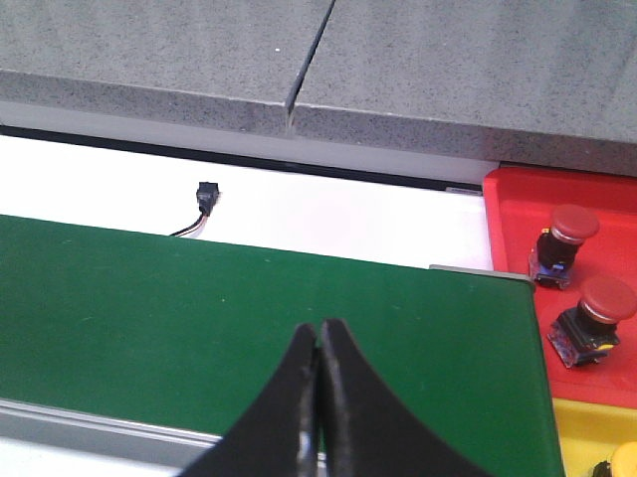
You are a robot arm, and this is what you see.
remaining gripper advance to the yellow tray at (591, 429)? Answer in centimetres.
roughly 18 cm
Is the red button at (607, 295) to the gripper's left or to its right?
right
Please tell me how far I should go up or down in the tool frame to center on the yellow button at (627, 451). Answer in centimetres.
down by 19 cm
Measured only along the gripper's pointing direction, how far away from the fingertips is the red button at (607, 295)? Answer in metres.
roughly 0.22 m
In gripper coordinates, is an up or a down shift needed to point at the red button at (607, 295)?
down
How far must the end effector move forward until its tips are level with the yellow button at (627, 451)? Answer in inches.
roughly 7 in
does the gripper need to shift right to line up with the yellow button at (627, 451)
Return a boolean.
true
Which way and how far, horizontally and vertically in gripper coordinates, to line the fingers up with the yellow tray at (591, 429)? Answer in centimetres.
right by 19 cm and down by 19 cm
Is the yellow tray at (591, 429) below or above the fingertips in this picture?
below
